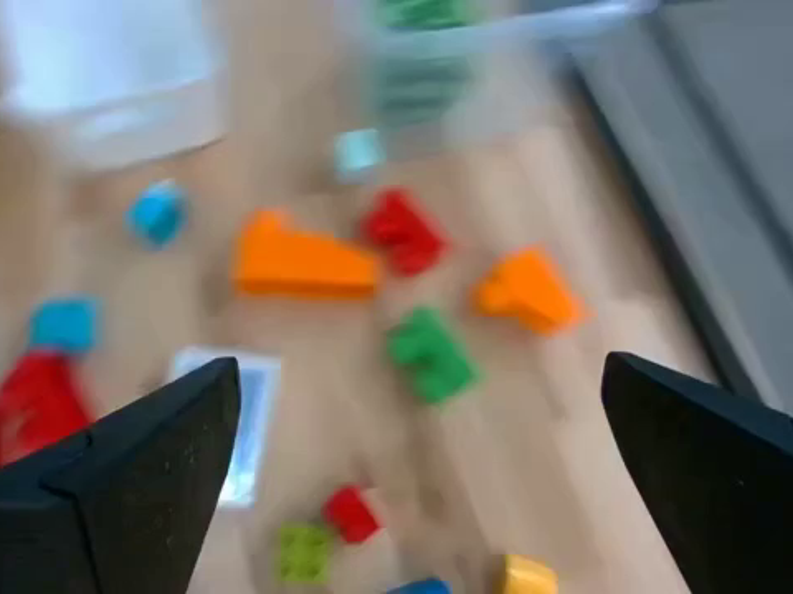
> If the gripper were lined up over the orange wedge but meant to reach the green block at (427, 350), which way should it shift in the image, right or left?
right
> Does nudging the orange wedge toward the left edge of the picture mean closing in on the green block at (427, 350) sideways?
no
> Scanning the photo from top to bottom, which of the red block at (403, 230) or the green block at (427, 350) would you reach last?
the green block
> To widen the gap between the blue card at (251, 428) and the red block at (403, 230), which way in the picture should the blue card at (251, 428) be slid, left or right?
left
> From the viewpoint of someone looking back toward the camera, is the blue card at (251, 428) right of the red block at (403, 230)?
yes
